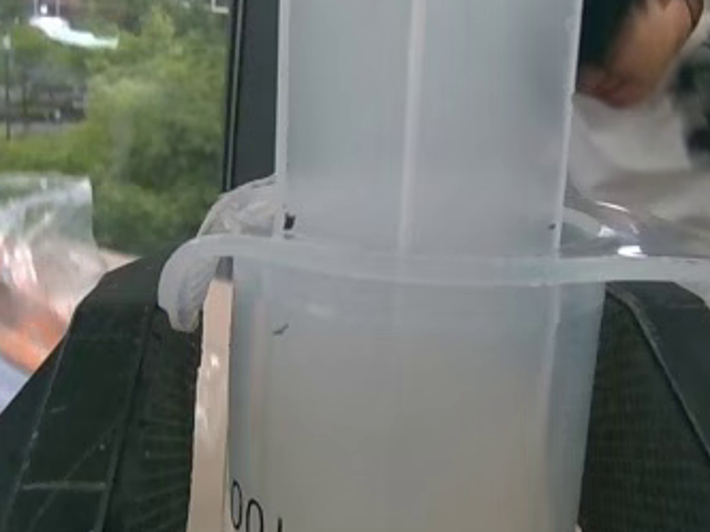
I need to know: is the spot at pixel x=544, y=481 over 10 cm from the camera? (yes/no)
no
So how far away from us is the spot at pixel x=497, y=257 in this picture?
roughly 7.8 cm
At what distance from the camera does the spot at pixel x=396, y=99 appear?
roughly 7.5 cm
